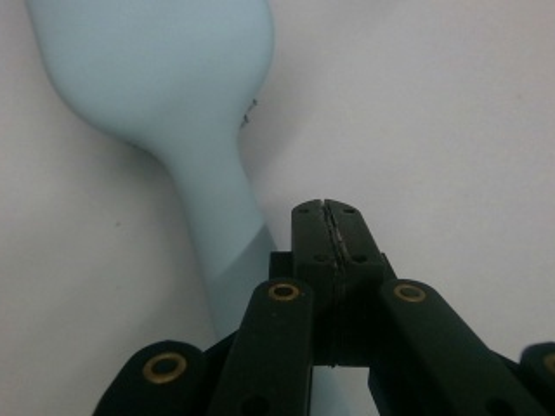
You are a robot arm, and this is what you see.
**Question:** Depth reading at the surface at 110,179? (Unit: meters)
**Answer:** 0.140

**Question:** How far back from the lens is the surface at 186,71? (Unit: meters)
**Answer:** 0.092

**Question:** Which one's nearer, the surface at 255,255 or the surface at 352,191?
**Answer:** surface at 255,255

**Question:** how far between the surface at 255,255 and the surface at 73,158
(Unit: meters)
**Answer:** 0.091

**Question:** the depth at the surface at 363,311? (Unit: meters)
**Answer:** 0.076

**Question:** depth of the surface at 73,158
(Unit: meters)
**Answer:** 0.142

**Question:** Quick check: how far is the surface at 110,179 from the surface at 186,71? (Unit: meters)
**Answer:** 0.066

